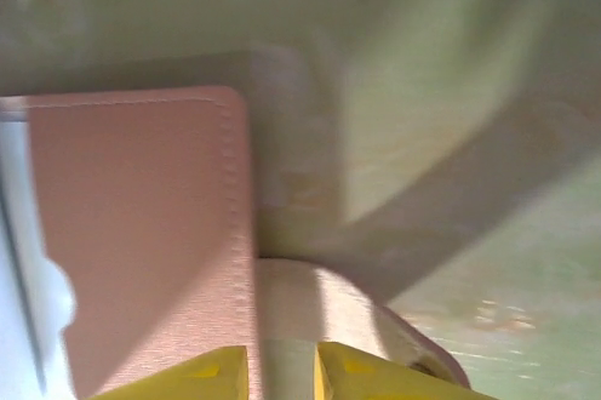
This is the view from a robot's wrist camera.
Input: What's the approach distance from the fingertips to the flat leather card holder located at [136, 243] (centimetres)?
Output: 3.2 centimetres.
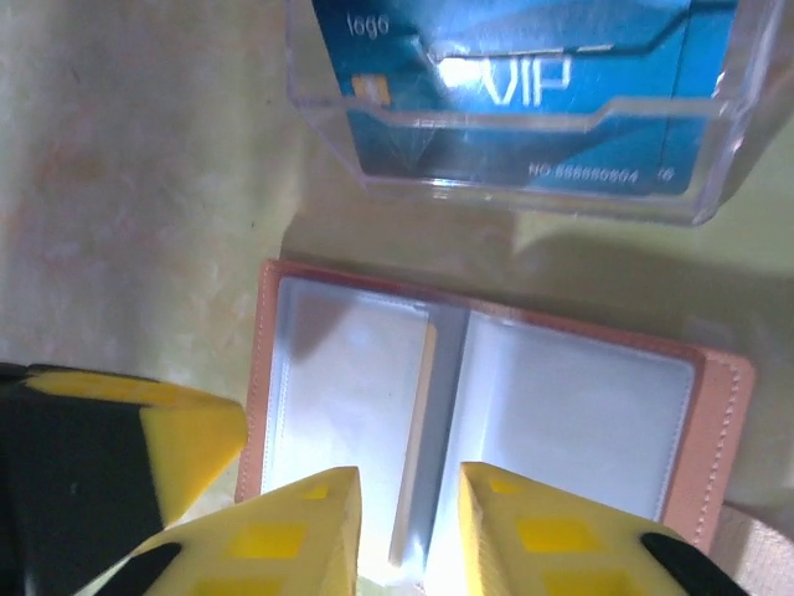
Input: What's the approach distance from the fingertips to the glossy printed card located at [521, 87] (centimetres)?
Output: 5.7 centimetres.
